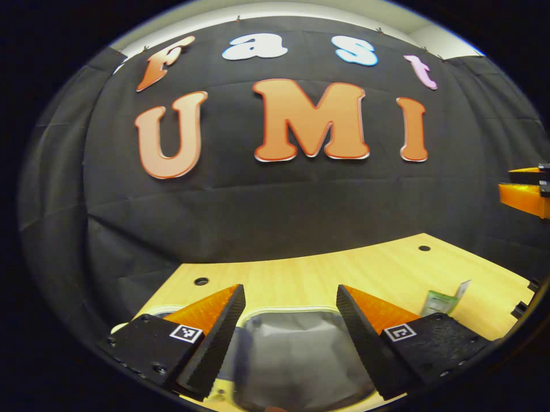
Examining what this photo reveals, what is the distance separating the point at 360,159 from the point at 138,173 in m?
0.799

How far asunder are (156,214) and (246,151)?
422 mm

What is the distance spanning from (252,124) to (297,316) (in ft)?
1.919

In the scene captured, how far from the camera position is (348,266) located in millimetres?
541

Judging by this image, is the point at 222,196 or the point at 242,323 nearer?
the point at 242,323

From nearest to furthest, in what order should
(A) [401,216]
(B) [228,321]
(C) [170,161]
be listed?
(B) [228,321]
(C) [170,161]
(A) [401,216]

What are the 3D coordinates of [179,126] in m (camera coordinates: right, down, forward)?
(-0.324, -0.296, 0.489)

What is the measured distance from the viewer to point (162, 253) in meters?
0.621

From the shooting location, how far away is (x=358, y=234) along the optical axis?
0.641 m

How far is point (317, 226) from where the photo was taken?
24.41 inches

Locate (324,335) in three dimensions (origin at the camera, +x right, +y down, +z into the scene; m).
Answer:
(0.091, 0.293, 0.264)

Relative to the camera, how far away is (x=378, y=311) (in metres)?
0.085

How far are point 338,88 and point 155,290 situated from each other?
1.126m

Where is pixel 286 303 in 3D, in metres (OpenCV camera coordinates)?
(0.024, 0.287, 0.409)

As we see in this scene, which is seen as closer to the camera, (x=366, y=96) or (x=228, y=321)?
(x=228, y=321)

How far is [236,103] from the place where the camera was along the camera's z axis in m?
0.481

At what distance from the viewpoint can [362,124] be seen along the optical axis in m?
0.513

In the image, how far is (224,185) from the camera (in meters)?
0.560

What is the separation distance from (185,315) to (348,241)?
0.660 meters

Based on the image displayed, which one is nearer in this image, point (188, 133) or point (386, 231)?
point (188, 133)

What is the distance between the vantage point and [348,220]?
2.034 ft

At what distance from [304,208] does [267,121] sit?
343 mm

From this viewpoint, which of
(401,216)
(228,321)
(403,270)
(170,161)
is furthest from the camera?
(401,216)
